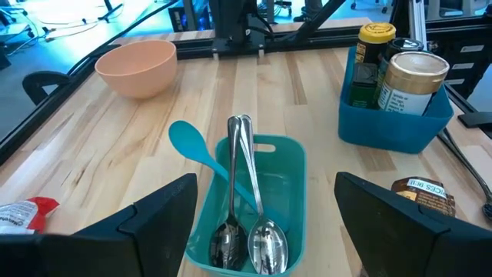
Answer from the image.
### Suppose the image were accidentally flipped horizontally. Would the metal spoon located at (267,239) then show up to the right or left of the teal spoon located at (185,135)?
Left

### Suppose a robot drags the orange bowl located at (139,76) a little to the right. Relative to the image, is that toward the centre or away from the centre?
Toward the centre

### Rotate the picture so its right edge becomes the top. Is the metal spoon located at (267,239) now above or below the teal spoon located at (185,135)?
Above

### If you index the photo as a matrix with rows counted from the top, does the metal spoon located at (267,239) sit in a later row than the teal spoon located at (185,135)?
Yes

